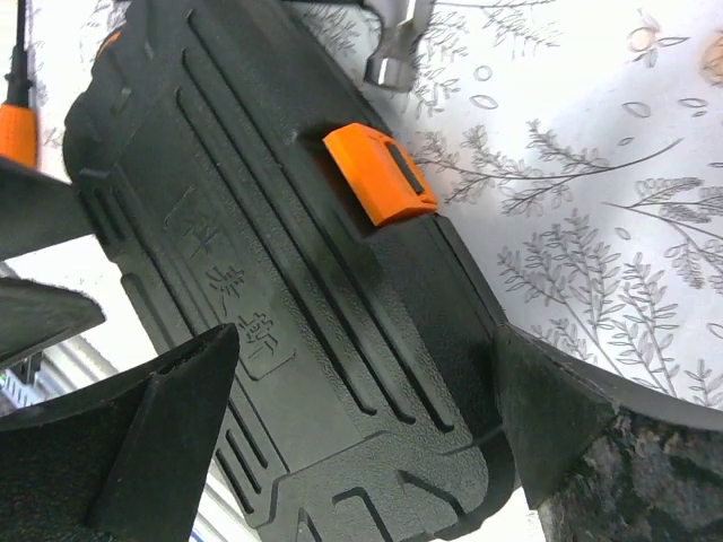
Quick one: depth of the orange handle at (18,124) in centimeters? Leave out the unit.

33.0

Is the orange handle at (18,124) sitting left or right of the fingertips?

left

Looking at the image, how far left or right of the fingertips is the flipped-out orange latch at (390,186) in centimeters?

0.9 right

the tool case at (363,431) less than 1.9 cm from the end effector fingertips
True or false?

False

